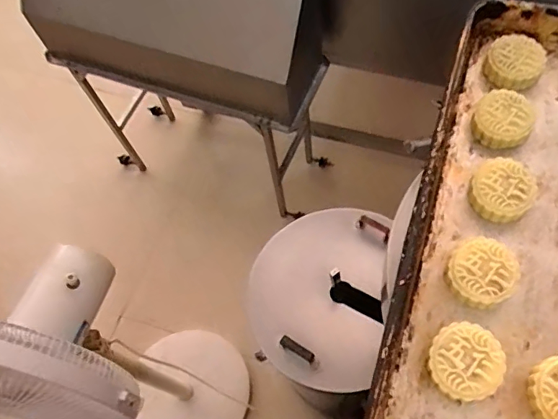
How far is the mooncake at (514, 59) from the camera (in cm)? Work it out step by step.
Edge pixels: (482, 63), (546, 63)
True span: about 7.7 cm
Span in pixels = 546 - 482 = 64 px
Focal length: about 490 px
Depth = focal length * true span / span in pixels = 490 * 7.7 / 64 = 59.0 cm
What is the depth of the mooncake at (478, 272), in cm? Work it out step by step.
Edge pixels: (445, 272), (520, 272)
True span: about 7.5 cm
Span in pixels = 520 - 445 = 75 px
Depth = focal length * true span / span in pixels = 490 * 7.5 / 75 = 49.0 cm
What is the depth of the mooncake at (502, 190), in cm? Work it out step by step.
Edge pixels: (468, 190), (538, 190)
True span: about 7.5 cm
Span in pixels = 538 - 468 = 70 px
Depth = focal length * true span / span in pixels = 490 * 7.5 / 70 = 52.5 cm
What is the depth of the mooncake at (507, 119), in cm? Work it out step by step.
Edge pixels: (470, 121), (535, 121)
True span: about 7.4 cm
Span in pixels = 535 - 470 = 65 px
Depth = focal length * true span / span in pixels = 490 * 7.4 / 65 = 55.8 cm
